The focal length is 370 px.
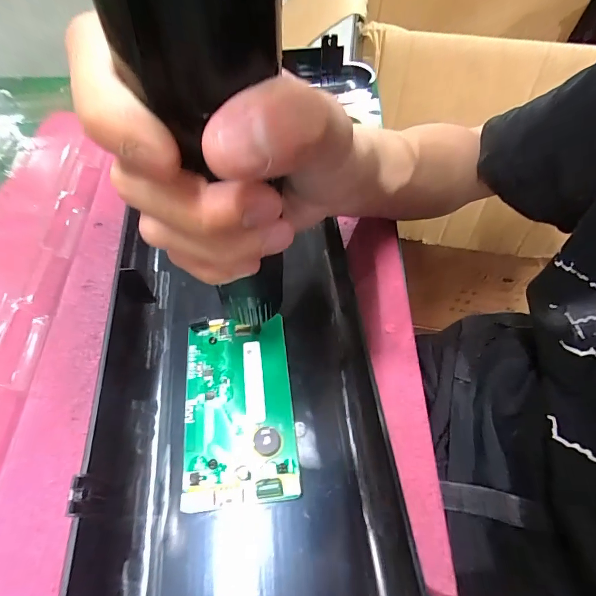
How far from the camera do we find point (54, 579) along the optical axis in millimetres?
177

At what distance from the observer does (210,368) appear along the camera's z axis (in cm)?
22.5

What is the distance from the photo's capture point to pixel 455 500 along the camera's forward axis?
0.336m

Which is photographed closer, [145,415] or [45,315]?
[145,415]

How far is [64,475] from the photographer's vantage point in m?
0.201

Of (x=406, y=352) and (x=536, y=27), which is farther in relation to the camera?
(x=536, y=27)

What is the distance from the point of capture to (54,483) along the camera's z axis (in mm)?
200

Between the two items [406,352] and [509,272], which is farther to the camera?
[509,272]

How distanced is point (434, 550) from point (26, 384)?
9.72 inches

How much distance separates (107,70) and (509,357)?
41.6 cm

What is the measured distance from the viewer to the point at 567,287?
0.295 metres

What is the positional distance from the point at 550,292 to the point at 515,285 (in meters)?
0.389

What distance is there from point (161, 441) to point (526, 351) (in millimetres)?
358

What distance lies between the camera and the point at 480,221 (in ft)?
1.631

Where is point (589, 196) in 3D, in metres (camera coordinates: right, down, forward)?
(0.199, -0.070, 0.254)

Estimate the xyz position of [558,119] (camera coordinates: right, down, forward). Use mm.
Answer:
(176, -121, 252)

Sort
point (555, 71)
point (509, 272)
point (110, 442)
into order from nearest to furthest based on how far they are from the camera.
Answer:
point (110, 442) < point (555, 71) < point (509, 272)

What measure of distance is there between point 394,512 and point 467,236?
0.431 meters

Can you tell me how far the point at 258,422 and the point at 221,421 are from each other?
0.021 m

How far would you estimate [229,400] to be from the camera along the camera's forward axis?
21.4 cm

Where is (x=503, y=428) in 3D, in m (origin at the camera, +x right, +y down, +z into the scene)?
(0.202, 0.128, 0.364)

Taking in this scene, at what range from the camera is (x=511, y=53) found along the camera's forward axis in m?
0.385

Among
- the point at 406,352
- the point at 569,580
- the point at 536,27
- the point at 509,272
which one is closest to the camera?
the point at 406,352
